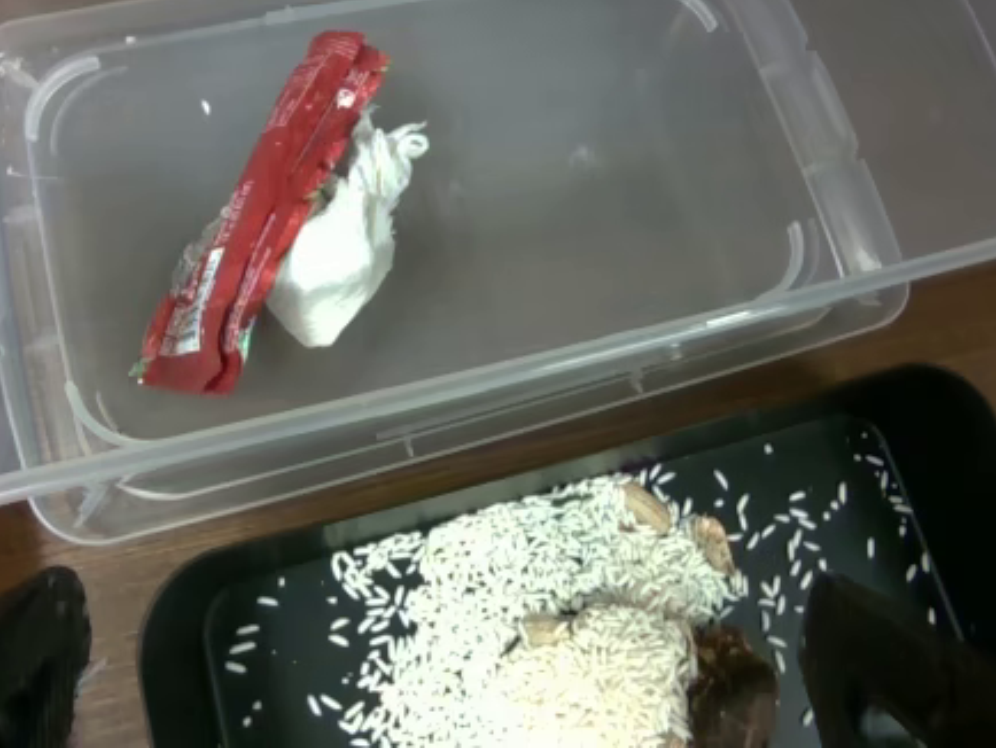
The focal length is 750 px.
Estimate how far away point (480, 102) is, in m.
0.291
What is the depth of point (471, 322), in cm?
26.5
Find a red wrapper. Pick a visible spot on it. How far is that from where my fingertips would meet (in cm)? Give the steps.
Where the fingertips would meet: at (441, 605), depth ≈ 9.5 cm
Red wrapper: at (198, 336), depth ≈ 21.1 cm
Forward = object depth − fingertip depth = 21.1 − 9.5 = 11.6 cm
Right of the fingertips ≈ -6.9 cm
Down from the fingertips ≈ -3.4 cm
Distance = √(forward² + right² + down²) = √(11.6² + (-6.9)² + (-3.4)²) = 13.9 cm
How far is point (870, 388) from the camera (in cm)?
24.7
